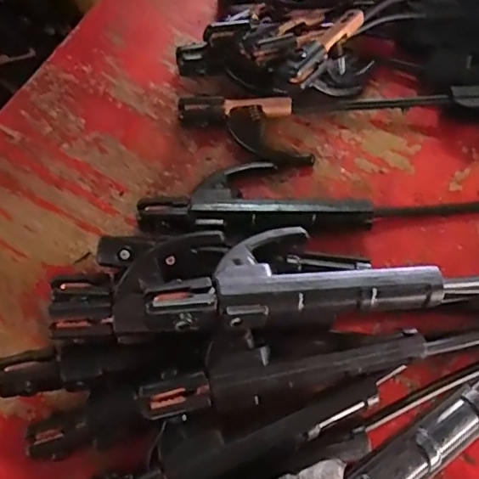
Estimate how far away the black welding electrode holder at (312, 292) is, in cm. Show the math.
Opposite edges: (146, 306), (441, 271)
True size ≈ 19.6 cm
Size in pixels = √((441 - 146)² + (306 - 271)²) = 297 px
Focal length ≈ 510 px
Depth = focal length × true size / size in pixels = 510 × 19.6 / 297 = 33.7 cm
